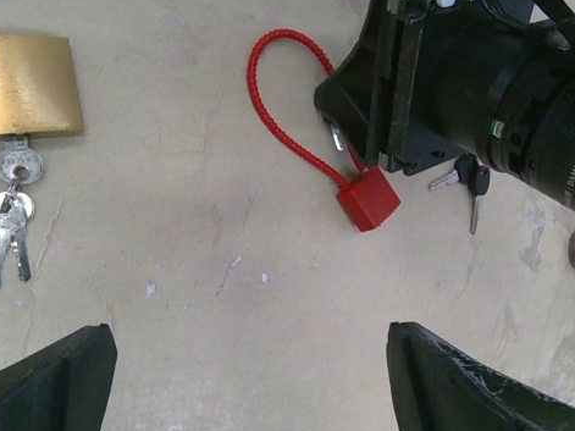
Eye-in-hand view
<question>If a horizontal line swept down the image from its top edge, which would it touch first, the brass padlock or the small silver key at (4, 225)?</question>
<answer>the brass padlock</answer>
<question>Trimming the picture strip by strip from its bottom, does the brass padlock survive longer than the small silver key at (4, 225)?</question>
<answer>yes</answer>
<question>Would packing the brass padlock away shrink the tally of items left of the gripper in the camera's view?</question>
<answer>yes</answer>
